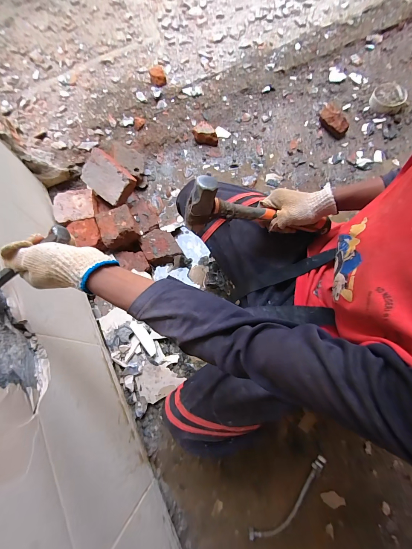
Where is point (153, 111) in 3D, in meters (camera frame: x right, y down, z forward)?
(-0.201, -0.628, 1.007)

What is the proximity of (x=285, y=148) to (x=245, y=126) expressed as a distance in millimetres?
177

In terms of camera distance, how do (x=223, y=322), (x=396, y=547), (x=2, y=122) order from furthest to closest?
(x=2, y=122) > (x=396, y=547) > (x=223, y=322)

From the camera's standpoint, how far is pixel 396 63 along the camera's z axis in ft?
3.367

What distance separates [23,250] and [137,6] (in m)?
1.548

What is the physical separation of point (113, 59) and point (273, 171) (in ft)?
2.808

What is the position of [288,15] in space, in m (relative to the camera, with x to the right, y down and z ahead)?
(0.352, -1.112, 1.123)

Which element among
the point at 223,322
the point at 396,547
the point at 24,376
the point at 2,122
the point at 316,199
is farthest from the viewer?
the point at 2,122

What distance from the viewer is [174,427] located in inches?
19.38

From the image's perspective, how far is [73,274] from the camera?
0.313m

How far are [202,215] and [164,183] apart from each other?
1.781ft

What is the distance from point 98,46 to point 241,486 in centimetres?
168.2

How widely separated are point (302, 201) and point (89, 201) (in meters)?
0.635

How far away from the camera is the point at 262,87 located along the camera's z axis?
1030 mm

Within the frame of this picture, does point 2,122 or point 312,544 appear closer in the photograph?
point 312,544

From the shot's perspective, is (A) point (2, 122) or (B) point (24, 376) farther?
(A) point (2, 122)

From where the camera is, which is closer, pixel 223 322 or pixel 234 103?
pixel 223 322

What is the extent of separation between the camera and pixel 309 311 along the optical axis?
1.516ft

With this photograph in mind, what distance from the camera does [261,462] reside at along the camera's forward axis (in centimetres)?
63.2

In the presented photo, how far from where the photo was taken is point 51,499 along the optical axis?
0.315 m

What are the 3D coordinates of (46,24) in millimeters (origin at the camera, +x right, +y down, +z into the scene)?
(-741, -1163, 1216)

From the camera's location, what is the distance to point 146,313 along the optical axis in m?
0.318

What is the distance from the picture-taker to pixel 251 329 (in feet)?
1.011
